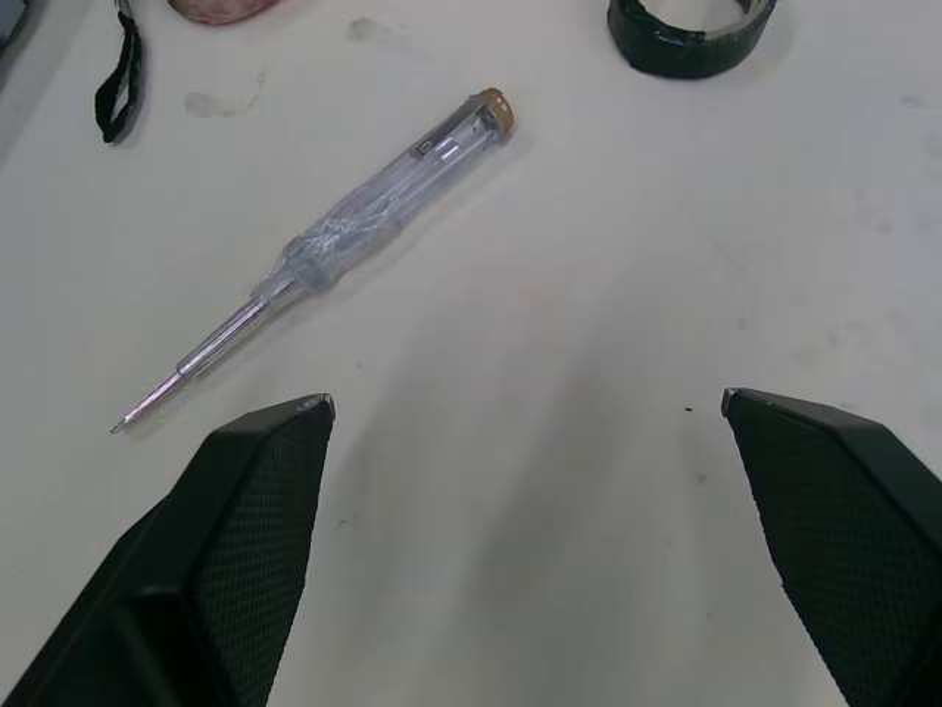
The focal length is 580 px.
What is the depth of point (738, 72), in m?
0.17
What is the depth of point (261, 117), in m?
0.18
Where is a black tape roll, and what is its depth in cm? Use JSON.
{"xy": [655, 47], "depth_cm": 15.6}
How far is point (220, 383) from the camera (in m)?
0.15
